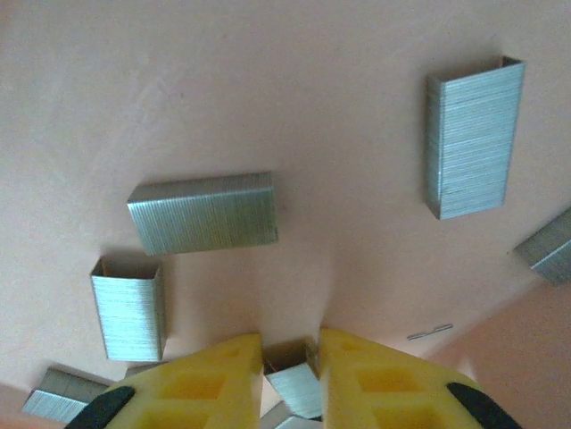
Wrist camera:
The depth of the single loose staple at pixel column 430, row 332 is 9.5 centimeters.
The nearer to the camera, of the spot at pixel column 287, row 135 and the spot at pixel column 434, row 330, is the spot at pixel column 287, row 135.
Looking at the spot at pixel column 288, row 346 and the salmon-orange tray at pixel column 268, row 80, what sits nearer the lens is the salmon-orange tray at pixel column 268, row 80.
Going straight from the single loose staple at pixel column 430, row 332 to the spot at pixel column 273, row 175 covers 6.5 centimeters.
